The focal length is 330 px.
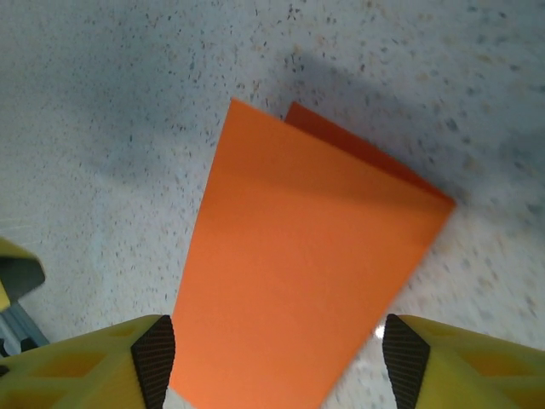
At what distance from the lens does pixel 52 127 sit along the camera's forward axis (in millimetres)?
346

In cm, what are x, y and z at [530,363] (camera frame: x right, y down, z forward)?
(4.9, 2.9, 6.3)

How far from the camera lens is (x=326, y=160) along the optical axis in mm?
127

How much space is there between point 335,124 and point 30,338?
55.1 cm

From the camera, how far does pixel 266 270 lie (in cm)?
15.6

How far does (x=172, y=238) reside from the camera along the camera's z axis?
240mm

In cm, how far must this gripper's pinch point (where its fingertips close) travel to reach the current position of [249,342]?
9.0

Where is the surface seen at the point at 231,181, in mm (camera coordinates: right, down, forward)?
(-19, -12, 150)

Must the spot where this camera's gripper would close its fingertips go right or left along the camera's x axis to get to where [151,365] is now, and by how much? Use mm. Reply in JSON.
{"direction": "left", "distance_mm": 30}

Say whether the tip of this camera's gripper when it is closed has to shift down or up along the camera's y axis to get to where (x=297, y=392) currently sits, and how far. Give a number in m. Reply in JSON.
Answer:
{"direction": "down", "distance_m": 0.060}

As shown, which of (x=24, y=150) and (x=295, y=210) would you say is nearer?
(x=295, y=210)

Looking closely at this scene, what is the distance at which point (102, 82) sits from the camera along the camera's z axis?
27.3 cm

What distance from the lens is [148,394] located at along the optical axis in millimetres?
77

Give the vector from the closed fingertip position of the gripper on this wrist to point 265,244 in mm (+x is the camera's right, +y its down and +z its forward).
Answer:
(-5, -18, 58)

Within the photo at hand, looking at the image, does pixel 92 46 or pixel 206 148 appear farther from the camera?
pixel 92 46

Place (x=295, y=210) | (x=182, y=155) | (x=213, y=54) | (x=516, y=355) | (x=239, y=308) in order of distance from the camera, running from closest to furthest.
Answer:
(x=516, y=355) → (x=295, y=210) → (x=239, y=308) → (x=213, y=54) → (x=182, y=155)

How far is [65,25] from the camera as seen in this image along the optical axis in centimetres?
30.0

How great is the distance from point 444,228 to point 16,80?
0.483 m

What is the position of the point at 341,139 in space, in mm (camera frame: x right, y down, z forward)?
(31, -31, 152)

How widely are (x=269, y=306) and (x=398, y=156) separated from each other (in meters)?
0.090

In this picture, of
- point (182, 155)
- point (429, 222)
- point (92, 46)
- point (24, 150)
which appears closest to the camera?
point (429, 222)

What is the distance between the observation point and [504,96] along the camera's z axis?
0.114 m

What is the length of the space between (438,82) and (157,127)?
0.182m

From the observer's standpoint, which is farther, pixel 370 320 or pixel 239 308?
pixel 239 308

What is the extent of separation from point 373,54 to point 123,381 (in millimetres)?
142

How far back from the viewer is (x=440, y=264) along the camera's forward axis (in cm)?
13.3

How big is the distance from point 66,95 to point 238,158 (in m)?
0.266
